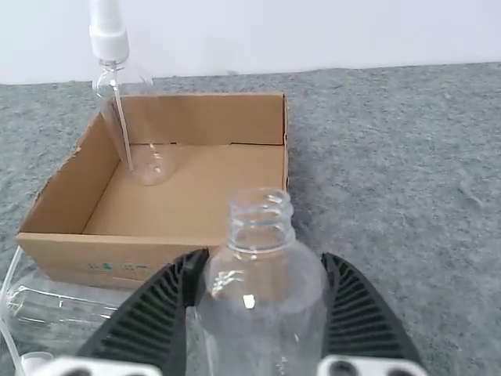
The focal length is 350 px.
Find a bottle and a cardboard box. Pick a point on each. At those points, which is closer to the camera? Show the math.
Bottle: pixel (261, 309), depth: about 10.8 cm
Cardboard box: pixel (99, 229), depth: about 27.4 cm
Comparison: 10.8 < 27.4
Answer: bottle
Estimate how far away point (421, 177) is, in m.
0.31
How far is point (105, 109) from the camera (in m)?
0.26
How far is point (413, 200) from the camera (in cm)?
29.0
